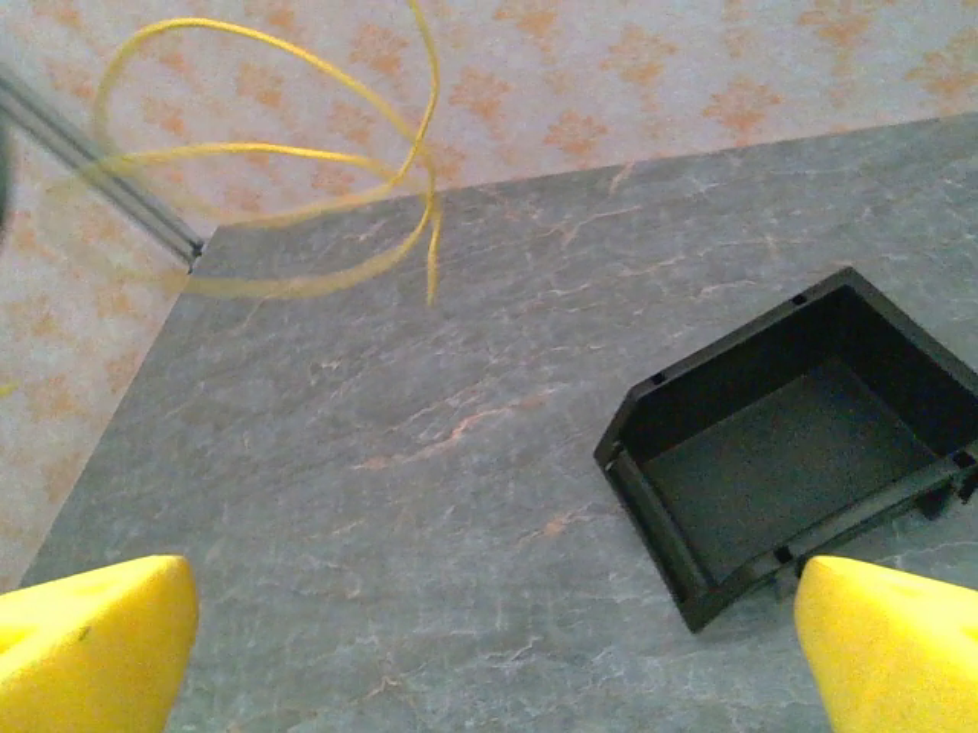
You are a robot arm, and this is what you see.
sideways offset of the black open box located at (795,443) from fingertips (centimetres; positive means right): 18.6
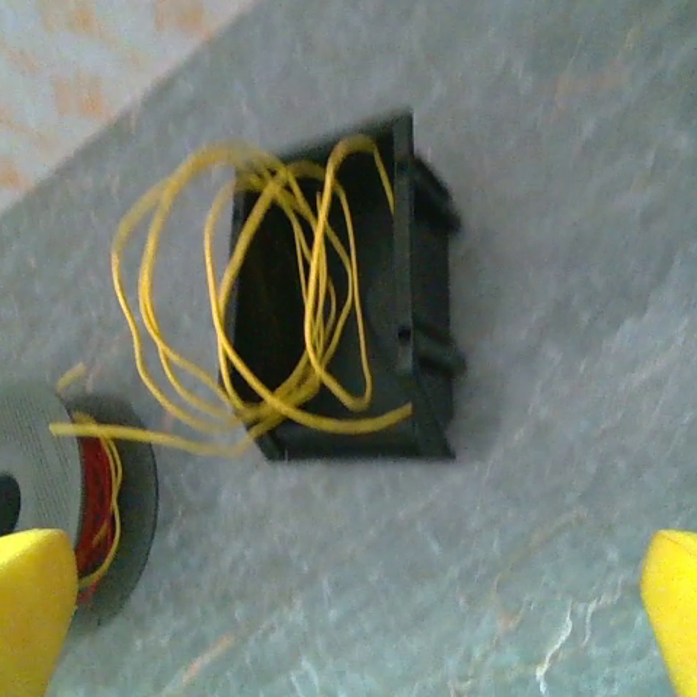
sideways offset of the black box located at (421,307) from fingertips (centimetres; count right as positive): 3.2
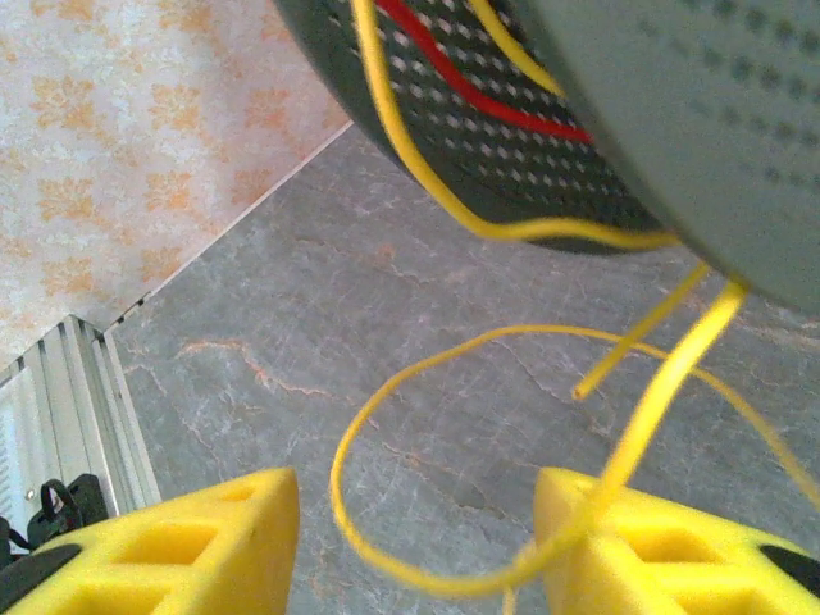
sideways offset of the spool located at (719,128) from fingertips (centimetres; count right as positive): 3.4
